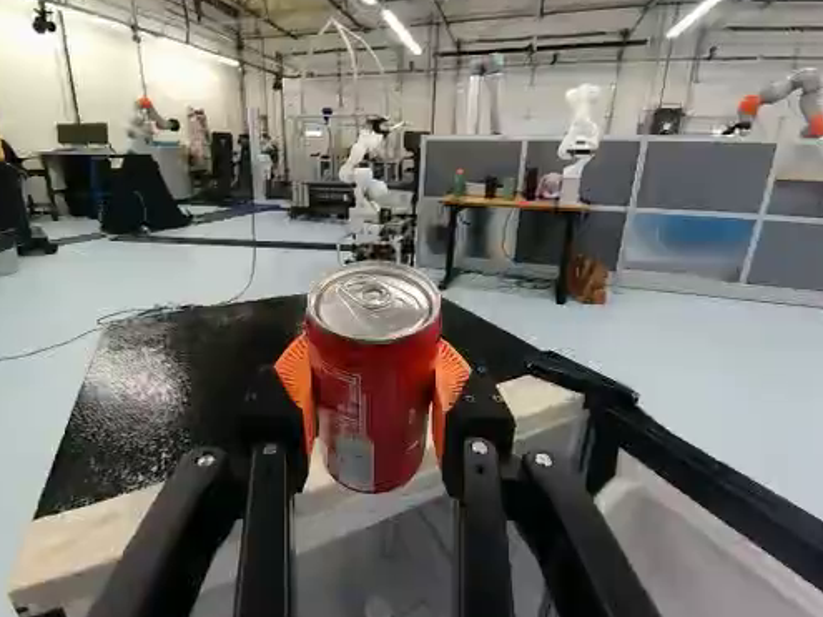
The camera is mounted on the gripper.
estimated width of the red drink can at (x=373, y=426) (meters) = 0.050
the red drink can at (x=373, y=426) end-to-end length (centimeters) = 11.4
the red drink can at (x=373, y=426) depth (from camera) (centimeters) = 17.5
